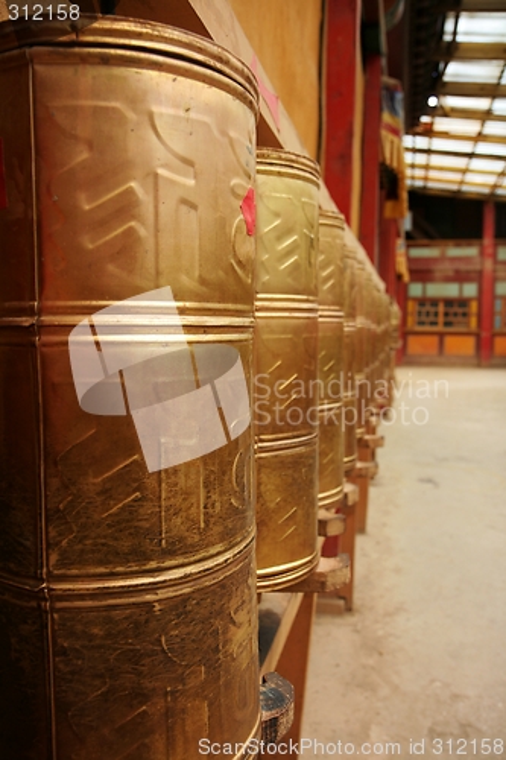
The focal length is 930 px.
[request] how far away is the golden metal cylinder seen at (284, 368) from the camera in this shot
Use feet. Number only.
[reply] 7.2
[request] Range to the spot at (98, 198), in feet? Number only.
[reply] 6.0
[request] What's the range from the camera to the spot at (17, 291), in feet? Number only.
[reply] 6.1
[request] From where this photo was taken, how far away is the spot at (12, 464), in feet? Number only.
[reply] 6.1
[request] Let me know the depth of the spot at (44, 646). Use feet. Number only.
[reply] 6.1
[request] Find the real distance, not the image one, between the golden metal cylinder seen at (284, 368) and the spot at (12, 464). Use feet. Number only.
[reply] 2.2
